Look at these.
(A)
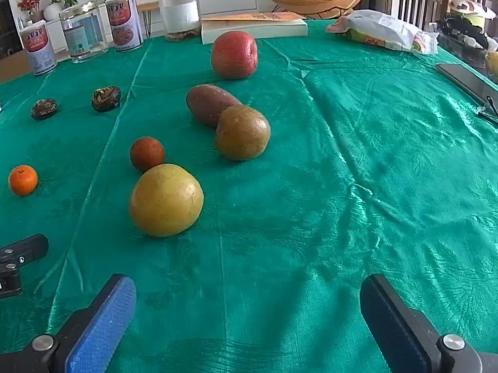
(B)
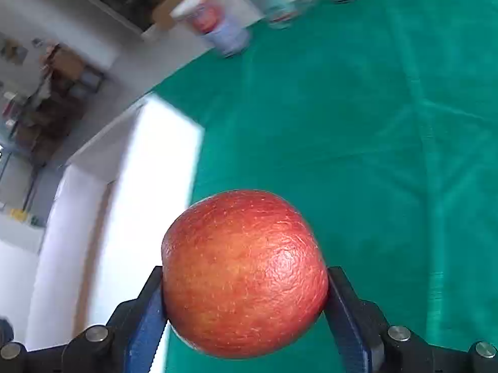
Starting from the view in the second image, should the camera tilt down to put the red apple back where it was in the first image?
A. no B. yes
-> B
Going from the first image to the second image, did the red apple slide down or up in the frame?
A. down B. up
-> A
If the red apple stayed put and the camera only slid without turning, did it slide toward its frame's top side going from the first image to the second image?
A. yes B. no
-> A
